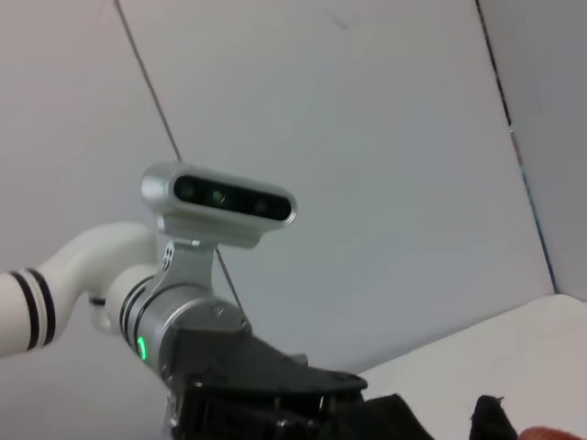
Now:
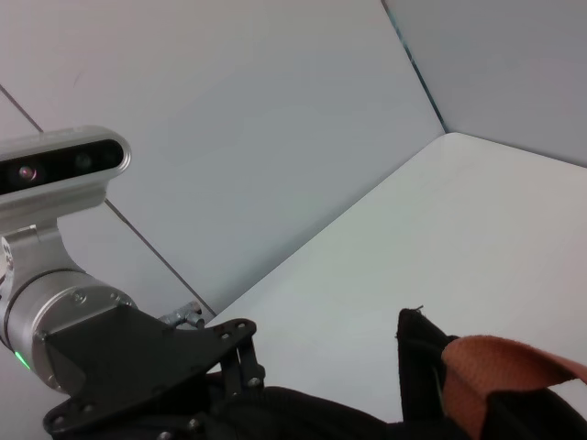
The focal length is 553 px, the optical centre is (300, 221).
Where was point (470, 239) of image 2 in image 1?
[569, 398]
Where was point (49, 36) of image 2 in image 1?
[224, 123]
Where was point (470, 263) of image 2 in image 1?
[565, 421]
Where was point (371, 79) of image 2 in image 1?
[490, 224]
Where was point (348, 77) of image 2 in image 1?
[468, 217]
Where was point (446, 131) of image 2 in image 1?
[556, 292]
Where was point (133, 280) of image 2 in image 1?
hidden
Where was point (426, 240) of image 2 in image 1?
[521, 389]
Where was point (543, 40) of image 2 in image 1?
out of view
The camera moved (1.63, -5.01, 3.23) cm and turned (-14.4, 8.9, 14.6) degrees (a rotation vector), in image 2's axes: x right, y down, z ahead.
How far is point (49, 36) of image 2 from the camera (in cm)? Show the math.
Match in image 1: (224, 123)
Lens distortion: small
Corrected for the turn = (224, 123) rotated by (14.4, -8.9, -14.6) degrees = (80, 1)
Disparity in y = 1 - 36 = -35 px
Pixels from centre = 1 - 221 = -220 px
Depth = (focal length * move down - pixels from centre * move ahead) / disparity = (553 * (-5.01) - (-220) * 3.23) / (-35) = (-2770.53 - (-710.6)) / (-35) = -2059.93 / (-35) = 58.9 cm
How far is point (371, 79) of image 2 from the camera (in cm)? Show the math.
Match in image 1: (490, 224)
Lens distortion: small
Corrected for the turn = (490, 224) rotated by (14.4, -8.9, -14.6) degrees = (381, 48)
Disparity in y = 48 - 79 = -31 px
Pixels from centre = 48 - 221 = -173 px
Depth = (focal length * move down - pixels from centre * move ahead) / disparity = (553 * (-5.01) - (-173) * 3.23) / (-31) = (-2770.53 - (-558.79)) / (-31) = -2211.74 / (-31) = 71.3 cm
